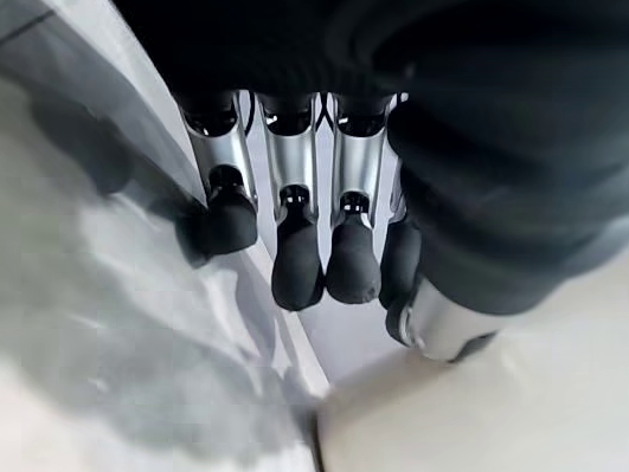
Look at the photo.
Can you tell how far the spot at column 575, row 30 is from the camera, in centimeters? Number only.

4.3

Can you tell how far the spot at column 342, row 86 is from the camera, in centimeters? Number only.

8.1

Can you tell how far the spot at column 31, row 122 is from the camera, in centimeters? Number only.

8.6

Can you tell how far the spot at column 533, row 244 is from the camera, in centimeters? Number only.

6.3

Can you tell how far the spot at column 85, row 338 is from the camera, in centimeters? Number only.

7.2

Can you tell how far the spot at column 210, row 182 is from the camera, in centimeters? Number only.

13.2

